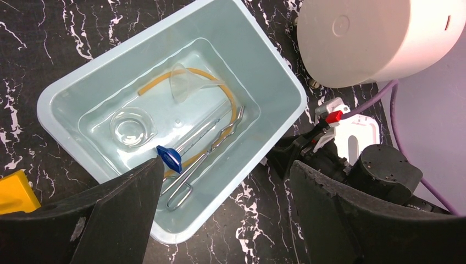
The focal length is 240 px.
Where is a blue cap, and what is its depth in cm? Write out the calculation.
Position in the image: (170, 156)
Endpoints: (159, 146), (182, 168)
Apparent size = √((182 − 159)² + (168 − 146)²) = 32 px
True size ≈ 5.0 cm
Distance from the camera = focal length × true size ÷ apparent size = 240 × 5.0 ÷ 32 = 37.5 cm
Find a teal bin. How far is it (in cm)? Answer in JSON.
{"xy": [209, 38], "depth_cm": 41.3}
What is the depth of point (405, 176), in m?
0.288
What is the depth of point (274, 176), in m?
0.495
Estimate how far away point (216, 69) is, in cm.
45.3
